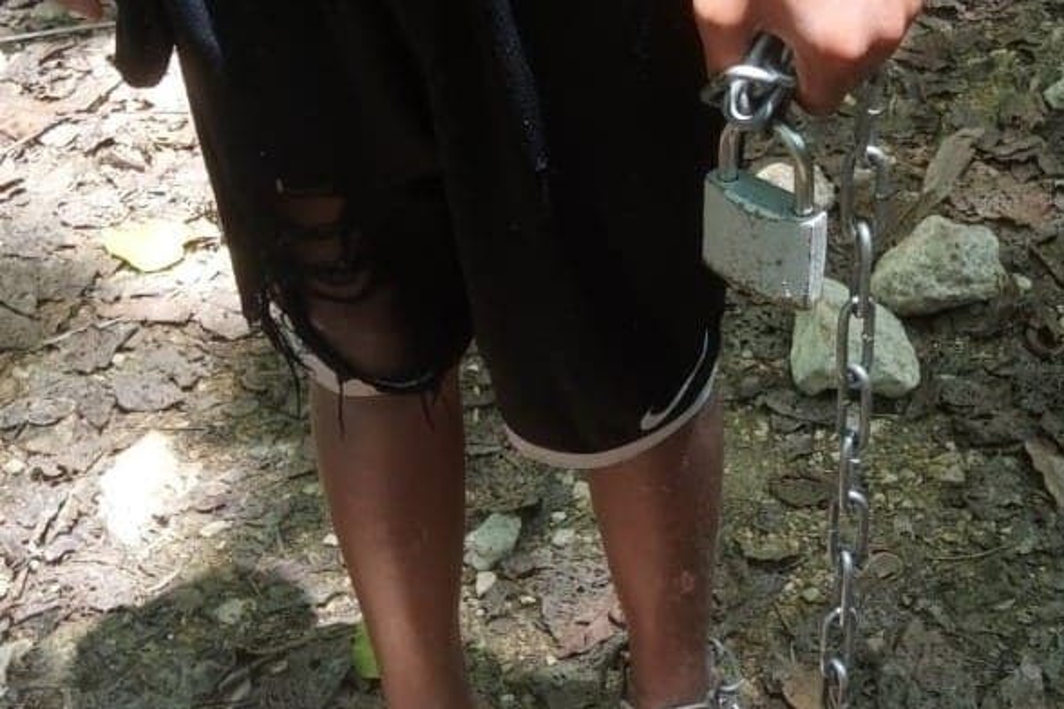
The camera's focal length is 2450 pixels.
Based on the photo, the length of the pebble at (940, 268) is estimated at 0.1 m.
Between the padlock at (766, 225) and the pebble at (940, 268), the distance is 0.8 m.
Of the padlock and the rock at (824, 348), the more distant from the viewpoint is the rock.
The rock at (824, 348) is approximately 0.1 m in width.
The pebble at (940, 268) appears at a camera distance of 1.9 m.
